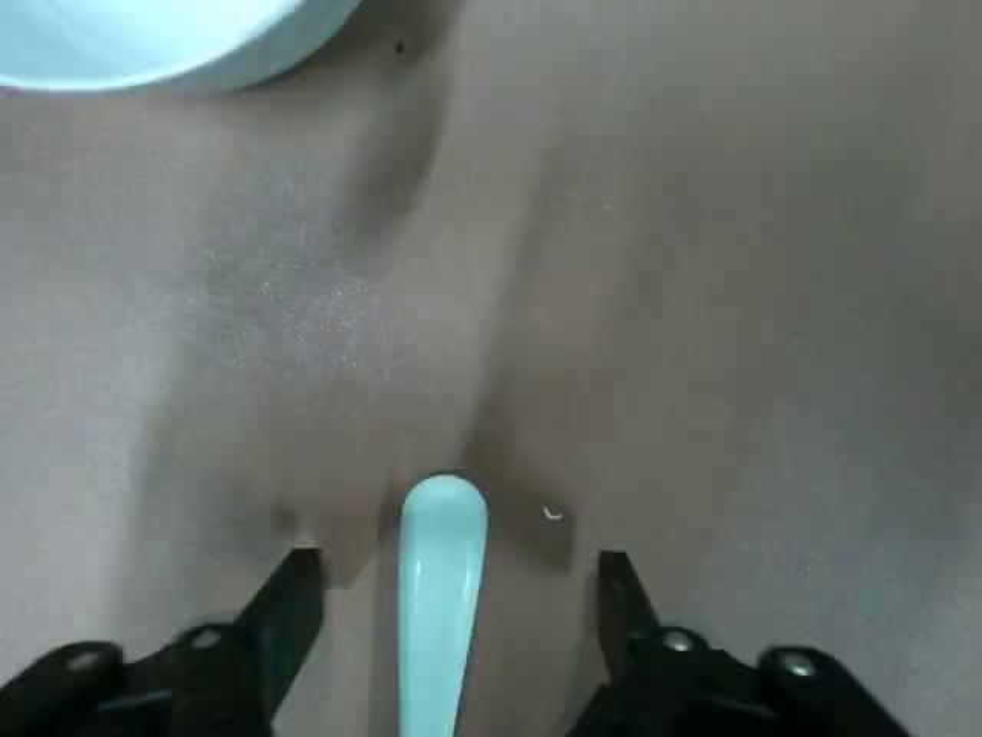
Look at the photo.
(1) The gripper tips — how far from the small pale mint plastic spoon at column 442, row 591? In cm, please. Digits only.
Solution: 0.8
